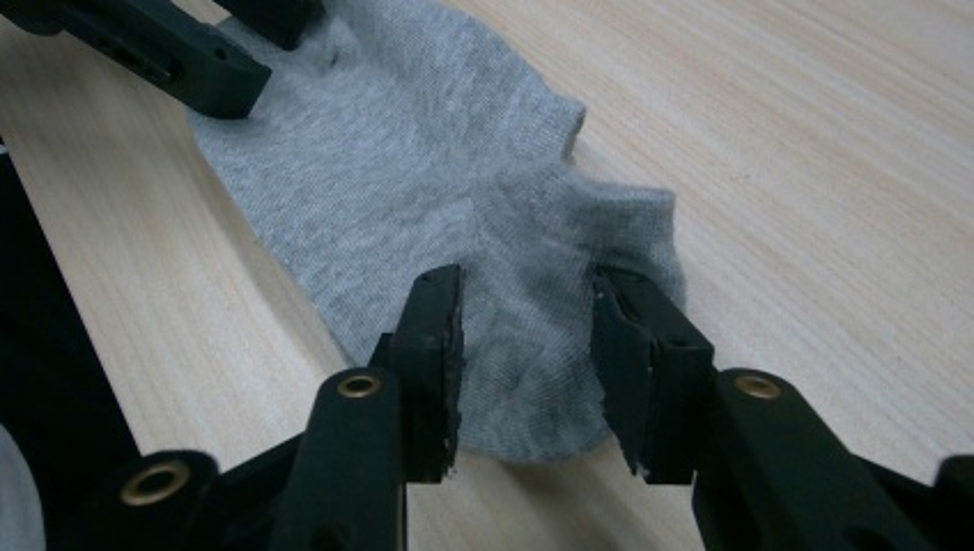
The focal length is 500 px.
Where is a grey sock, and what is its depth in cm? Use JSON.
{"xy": [393, 171], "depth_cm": 12.7}
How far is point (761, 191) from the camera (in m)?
0.130
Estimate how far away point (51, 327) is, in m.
0.212
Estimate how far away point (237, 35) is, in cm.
15.9
